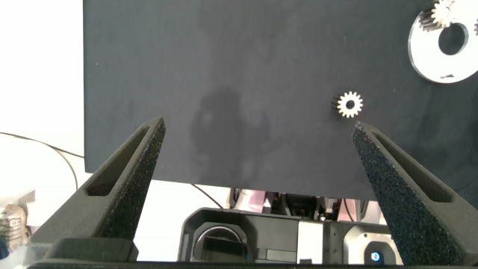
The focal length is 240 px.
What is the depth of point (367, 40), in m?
0.396
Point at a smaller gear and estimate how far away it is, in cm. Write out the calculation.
Pixel: (347, 104)
Edges: (337, 110), (359, 97)
Apparent size = √((359 - 337)² + (110 - 97)²) = 26 px
Actual size ≈ 4.0 cm
Distance from the camera = focal length × actual size / apparent size = 240 × 4.0 / 26 = 36.9 cm
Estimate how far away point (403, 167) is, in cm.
9.6
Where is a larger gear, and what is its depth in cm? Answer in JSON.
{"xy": [437, 17], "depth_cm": 36.0}
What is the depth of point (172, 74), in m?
0.393
